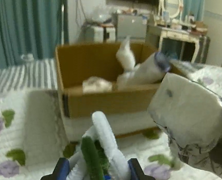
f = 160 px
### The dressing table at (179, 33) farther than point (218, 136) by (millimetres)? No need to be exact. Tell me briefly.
Just about 1905 mm.

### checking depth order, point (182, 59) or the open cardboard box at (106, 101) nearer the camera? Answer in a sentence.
It looks like the open cardboard box at (106, 101) is nearer.

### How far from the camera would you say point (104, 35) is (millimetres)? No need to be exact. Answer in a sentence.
Point (104, 35) sits about 1747 mm away.

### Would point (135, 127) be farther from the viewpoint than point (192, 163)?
Yes.

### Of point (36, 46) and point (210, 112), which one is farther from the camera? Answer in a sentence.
Point (36, 46) is the more distant one.

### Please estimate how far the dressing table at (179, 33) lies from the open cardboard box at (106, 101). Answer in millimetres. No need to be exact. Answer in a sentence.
It's about 2196 mm.

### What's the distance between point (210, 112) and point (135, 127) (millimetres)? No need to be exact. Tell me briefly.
roughly 168 mm

